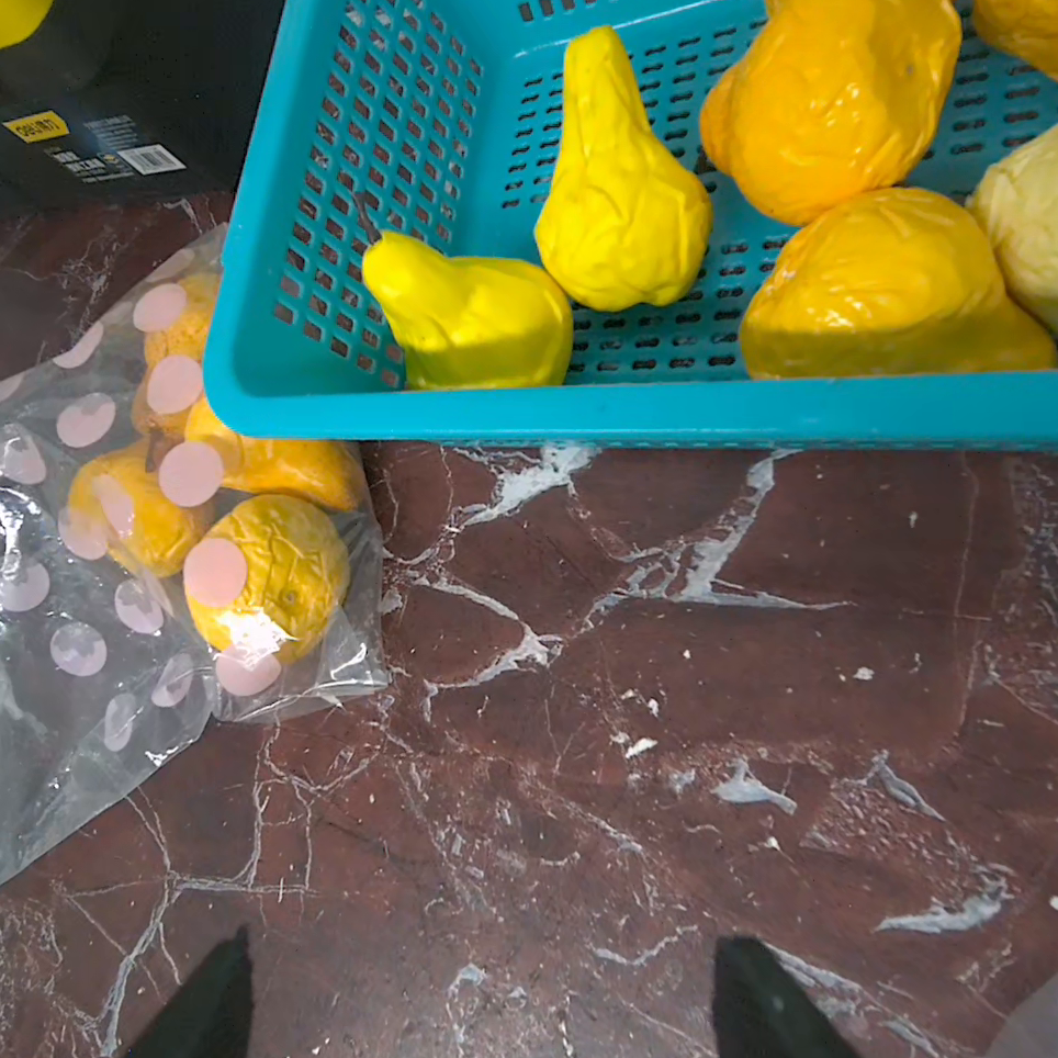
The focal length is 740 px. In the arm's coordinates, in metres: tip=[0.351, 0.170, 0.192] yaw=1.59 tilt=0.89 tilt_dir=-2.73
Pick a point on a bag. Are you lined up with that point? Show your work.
Bag: at (126, 567)
Spot straight below the gripper: (712, 892)
Offset right in the picture ≈ -0.254 m
Offset up in the picture ≈ 0.129 m
Picture right, in the arm's axes = (cos(yaw), sin(yaw)) = (cos(1.59), sin(1.59)) = (-0.019, 1.000)
Picture up, in the arm's axes = (-sin(yaw), cos(yaw)) = (-1.000, -0.019)
Move = offset right × picture right + offset up × picture up = -0.254 × (-0.019, 1.000) + 0.129 × (-1.000, -0.019) = (-0.124, -0.256) m
New position = tip + move = (0.351, 0.170) + (-0.124, -0.256) = (0.227, -0.086) m
Length of the move = √((-0.124)² + (-0.256)²) = 0.284 m
Lined up (within 0.02 m)? 0.284 ≥ 0.02, so no
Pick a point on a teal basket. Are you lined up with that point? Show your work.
Teal basket: at (441, 0)
Spot straight below the gripper: (712, 892)
Offset right in the picture ≈ -0.075 m
Offset up in the picture ≈ 0.353 m
Picture right, in the arm's axes = (cos(yaw), sin(yaw)) = (cos(1.59), sin(1.59)) = (-0.019, 1.000)
Picture up, in the arm's axes = (-sin(yaw), cos(yaw)) = (-1.000, -0.019)
Move = offset right × picture right + offset up × picture up = -0.075 × (-0.019, 1.000) + 0.353 × (-1.000, -0.019) = (-0.352, -0.082) m
New position = tip + move = (0.351, 0.170) + (-0.352, -0.082) = (-0.001, 0.088) m
Length of the move = √((-0.352)² + (-0.082)²) = 0.361 m
Lined up (within 0.02 m)? 0.361 ≥ 0.02, so no
